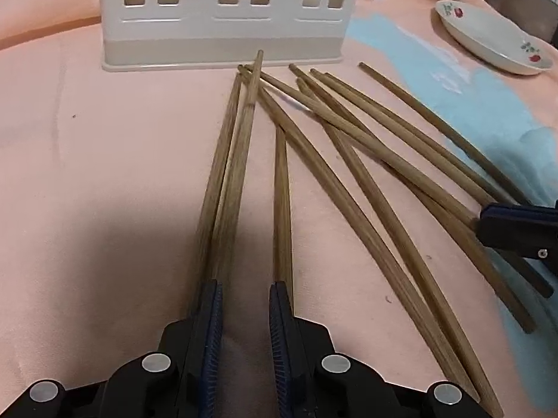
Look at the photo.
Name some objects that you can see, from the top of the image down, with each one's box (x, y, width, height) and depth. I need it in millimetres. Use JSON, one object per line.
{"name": "white plate", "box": [435, 0, 118, 76], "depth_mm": 417}
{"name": "wooden chopstick", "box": [209, 50, 54, 236], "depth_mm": 158}
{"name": "wooden chopstick", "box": [359, 63, 172, 142], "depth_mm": 212}
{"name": "wooden chopstick", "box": [310, 69, 201, 137], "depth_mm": 197}
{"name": "wooden chopstick", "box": [261, 73, 215, 154], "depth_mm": 195}
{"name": "wooden chopstick", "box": [185, 74, 57, 242], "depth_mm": 158}

